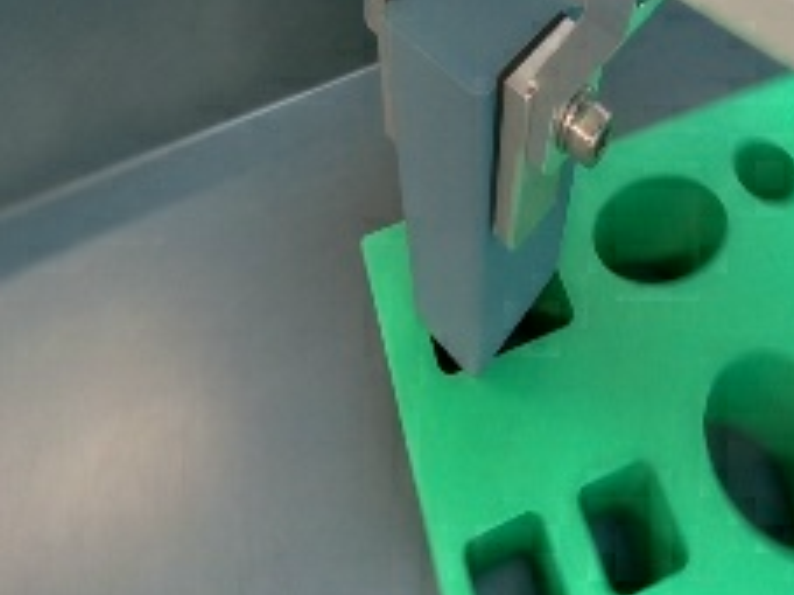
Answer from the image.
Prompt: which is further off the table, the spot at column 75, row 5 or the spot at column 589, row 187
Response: The spot at column 75, row 5.

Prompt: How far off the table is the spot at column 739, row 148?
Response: 47 mm.

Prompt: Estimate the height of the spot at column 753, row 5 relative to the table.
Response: 183 mm.

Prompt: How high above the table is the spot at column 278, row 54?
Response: 24 mm.

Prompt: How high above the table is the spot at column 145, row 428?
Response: 0 mm.

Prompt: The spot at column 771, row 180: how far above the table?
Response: 37 mm.

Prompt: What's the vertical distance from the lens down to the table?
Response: 227 mm.

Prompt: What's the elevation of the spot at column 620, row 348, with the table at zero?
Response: 49 mm.

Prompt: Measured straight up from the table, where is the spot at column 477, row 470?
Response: 48 mm.

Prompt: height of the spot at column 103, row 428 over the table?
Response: 0 mm.

